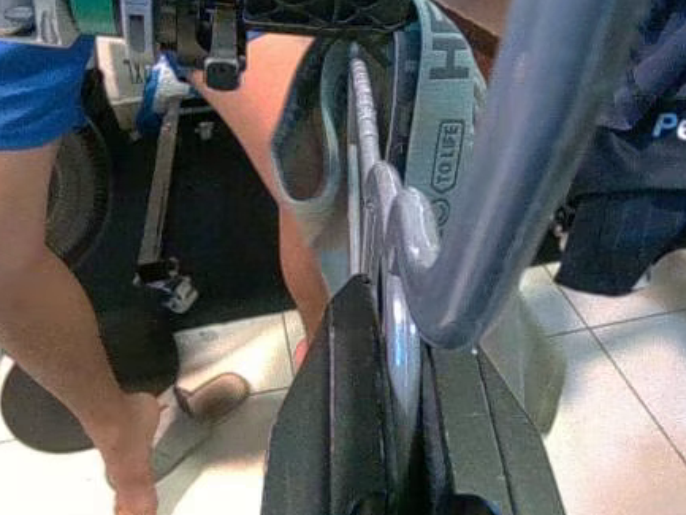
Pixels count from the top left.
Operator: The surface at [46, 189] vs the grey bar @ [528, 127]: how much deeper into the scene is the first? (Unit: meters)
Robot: 0.610 m
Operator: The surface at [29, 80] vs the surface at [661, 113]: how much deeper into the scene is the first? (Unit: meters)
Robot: 0.186 m
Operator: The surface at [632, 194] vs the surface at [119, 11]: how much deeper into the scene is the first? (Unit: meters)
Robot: 0.190 m
